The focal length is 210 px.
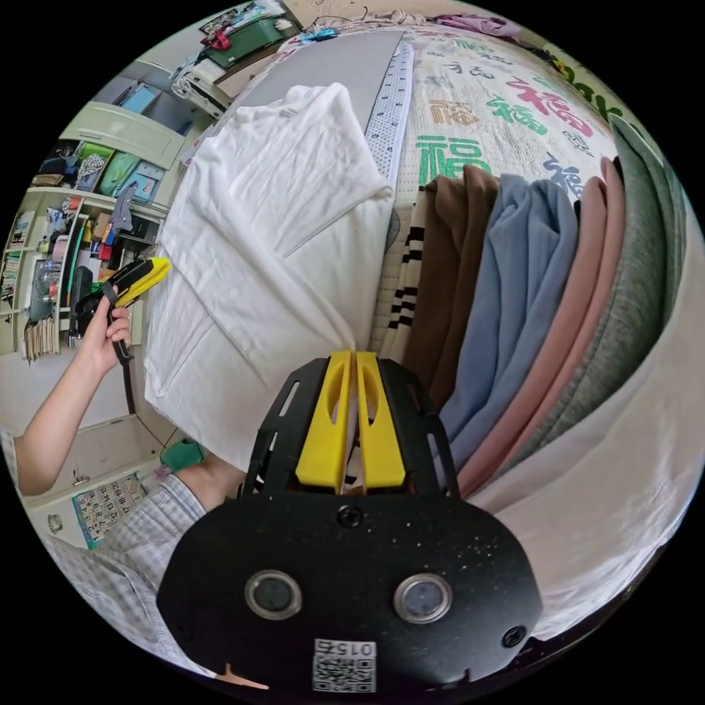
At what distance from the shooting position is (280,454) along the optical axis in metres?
0.065

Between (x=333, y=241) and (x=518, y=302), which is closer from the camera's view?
(x=518, y=302)

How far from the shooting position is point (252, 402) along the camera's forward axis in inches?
10.50

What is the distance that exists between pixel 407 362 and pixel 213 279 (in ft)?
0.982

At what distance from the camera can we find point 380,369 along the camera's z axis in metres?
0.105

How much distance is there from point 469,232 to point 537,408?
13.1cm

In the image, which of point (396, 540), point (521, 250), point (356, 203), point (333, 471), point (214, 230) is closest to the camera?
point (396, 540)

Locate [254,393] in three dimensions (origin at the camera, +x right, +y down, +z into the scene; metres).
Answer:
(-0.137, 0.048, 0.264)

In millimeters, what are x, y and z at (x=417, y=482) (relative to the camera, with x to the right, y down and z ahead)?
(20, 39, 57)

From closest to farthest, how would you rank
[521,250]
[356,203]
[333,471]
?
[333,471] → [521,250] → [356,203]

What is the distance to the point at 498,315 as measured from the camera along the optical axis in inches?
5.04

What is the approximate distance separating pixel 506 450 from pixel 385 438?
0.306ft

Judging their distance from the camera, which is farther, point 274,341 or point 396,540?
point 274,341

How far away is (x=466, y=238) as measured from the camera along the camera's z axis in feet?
0.426

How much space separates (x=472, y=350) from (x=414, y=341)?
57mm

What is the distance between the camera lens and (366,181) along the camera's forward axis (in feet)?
0.577

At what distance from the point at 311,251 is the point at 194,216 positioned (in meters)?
0.294

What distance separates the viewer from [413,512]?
0.045 m

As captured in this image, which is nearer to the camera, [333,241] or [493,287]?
[493,287]

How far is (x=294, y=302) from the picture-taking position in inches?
9.06

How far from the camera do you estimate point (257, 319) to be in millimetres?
245

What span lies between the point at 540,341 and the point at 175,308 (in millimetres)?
500

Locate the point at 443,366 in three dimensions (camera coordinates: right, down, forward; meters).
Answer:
(0.078, 0.007, 0.172)
